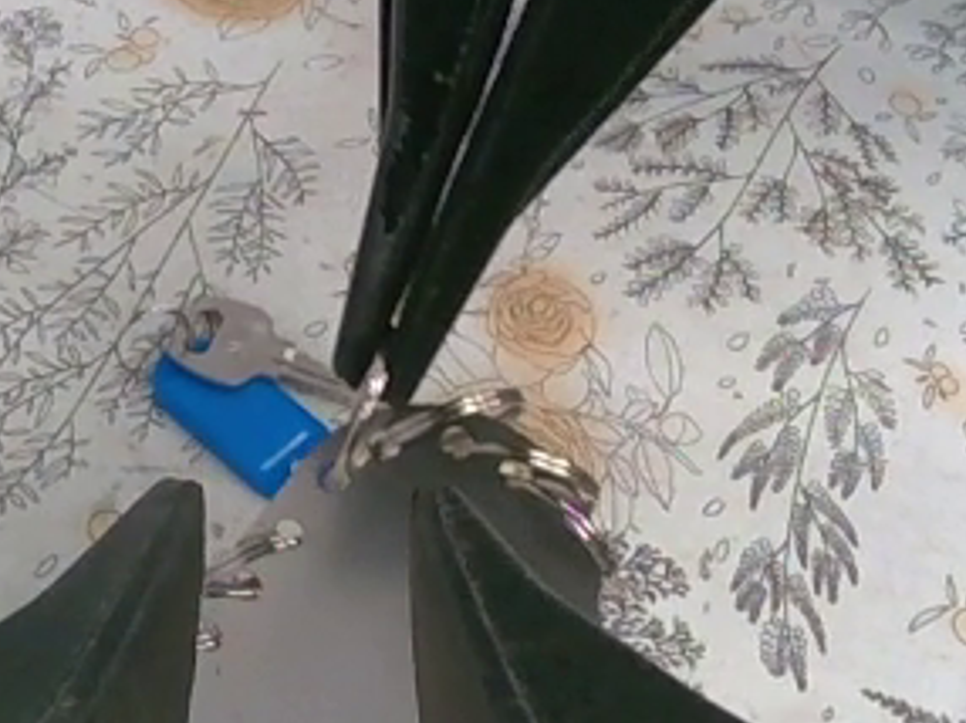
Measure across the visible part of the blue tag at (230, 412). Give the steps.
True size ≈ 2.0 cm
Edges: (204, 443), (262, 376)
Size in the image = √((262 − 204)² + (443 − 376)²) = 89 px
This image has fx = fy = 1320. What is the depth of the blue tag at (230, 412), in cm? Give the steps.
Depth = focal length × true size ÷ size in the image = 1320 × 2.0 ÷ 89 = 29.7 cm
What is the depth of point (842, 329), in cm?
32.0
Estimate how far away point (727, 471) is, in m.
0.294
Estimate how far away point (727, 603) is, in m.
0.275
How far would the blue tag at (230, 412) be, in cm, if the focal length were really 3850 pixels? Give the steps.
Depth = focal length × true size ÷ size in the image = 3850 × 2.0 ÷ 89 = 86.5 cm
